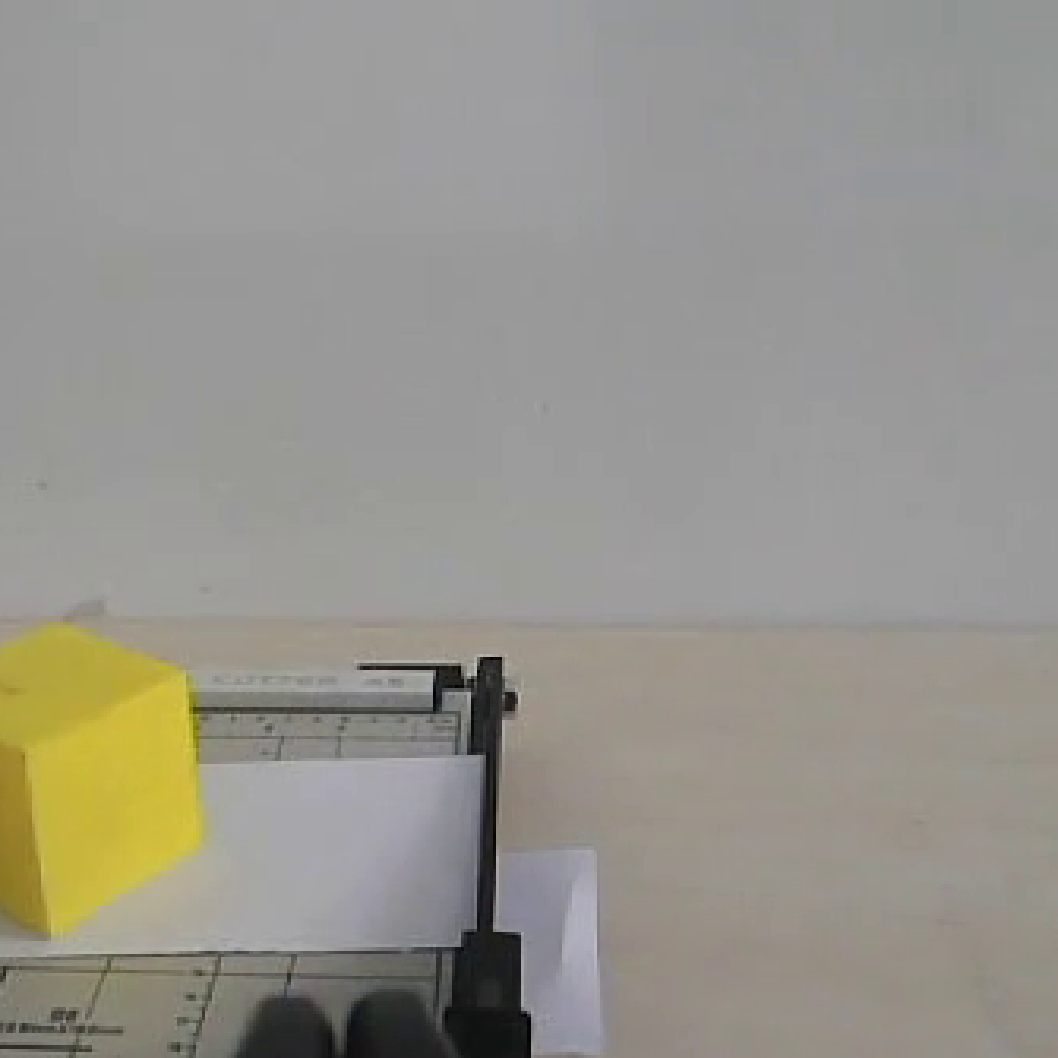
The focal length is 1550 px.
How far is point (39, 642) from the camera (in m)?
0.471
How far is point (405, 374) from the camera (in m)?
0.653
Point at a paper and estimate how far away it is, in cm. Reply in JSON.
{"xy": [326, 851], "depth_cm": 47.1}
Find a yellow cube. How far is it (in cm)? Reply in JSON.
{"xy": [52, 740], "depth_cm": 41.5}
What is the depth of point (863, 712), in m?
0.613
